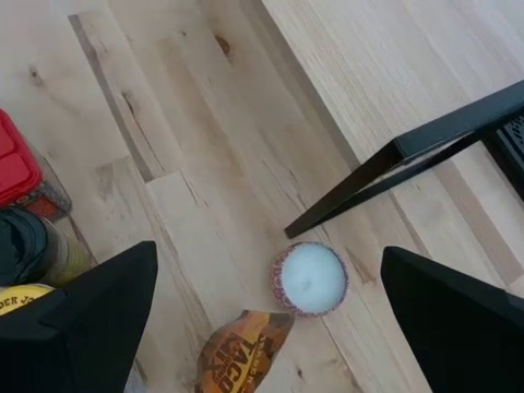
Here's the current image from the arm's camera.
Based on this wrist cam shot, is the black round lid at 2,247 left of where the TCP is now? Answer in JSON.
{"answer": true}

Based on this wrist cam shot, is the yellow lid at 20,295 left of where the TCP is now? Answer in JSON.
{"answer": true}

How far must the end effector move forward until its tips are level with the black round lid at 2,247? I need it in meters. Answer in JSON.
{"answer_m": 0.072}

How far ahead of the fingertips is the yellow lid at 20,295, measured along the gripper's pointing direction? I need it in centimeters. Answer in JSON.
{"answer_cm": 5.6}

